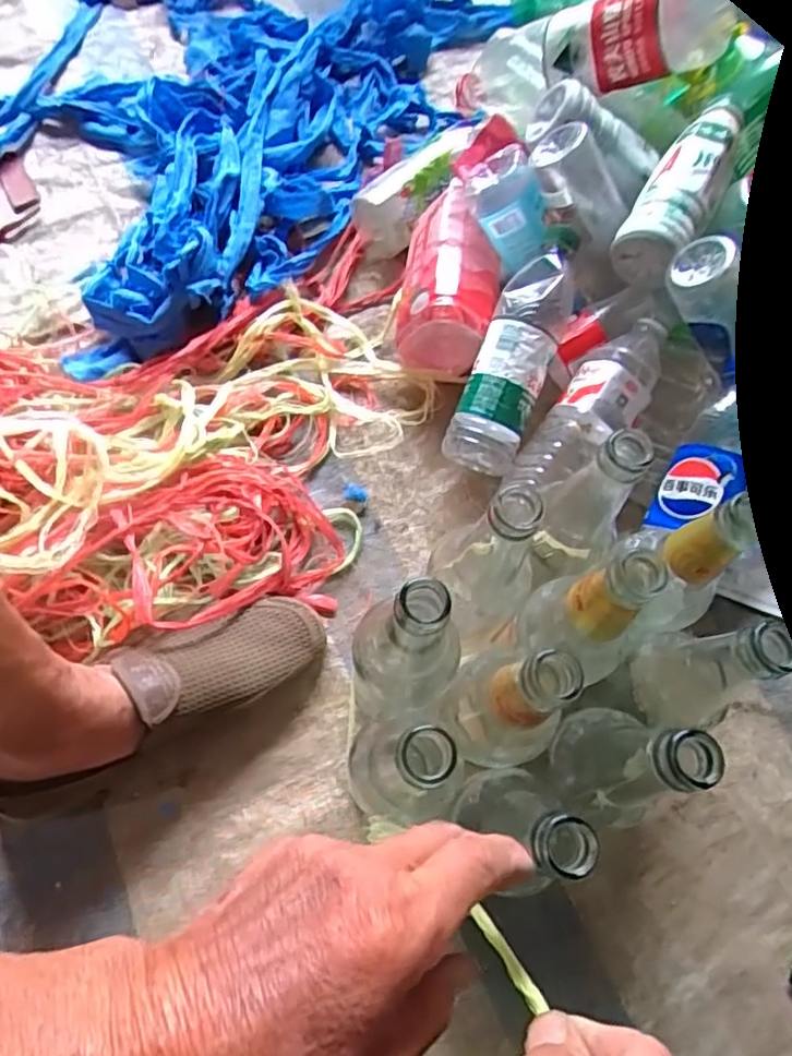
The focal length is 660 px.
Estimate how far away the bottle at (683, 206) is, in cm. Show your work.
Opposite edges: (736, 107), (626, 284)
Real size ~ 18.4 cm
Size in the image = sqrt((736 - 626)**2 + (284 - 107)**2) = 208 px
Depth = focal length * real size / size in the image = 660 * 18.4 / 208 = 58.4 cm
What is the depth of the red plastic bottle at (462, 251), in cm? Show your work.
Opposite edges: (492, 115), (437, 379)
Real size ~ 26.3 cm
Size in the image = sqrt((492 - 437)**2 + (379 - 115)**2) = 270 px
Depth = focal length * real size / size in the image = 660 * 26.3 / 270 = 64.3 cm
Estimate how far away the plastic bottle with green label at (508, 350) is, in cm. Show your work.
Opposite edges: (557, 251), (470, 470)
Real size ~ 21.1 cm
Size in the image = sqrt((557 - 470)**2 + (470 - 251)**2) = 236 px
Depth = focal length * real size / size in the image = 660 * 21.1 / 236 = 59.0 cm
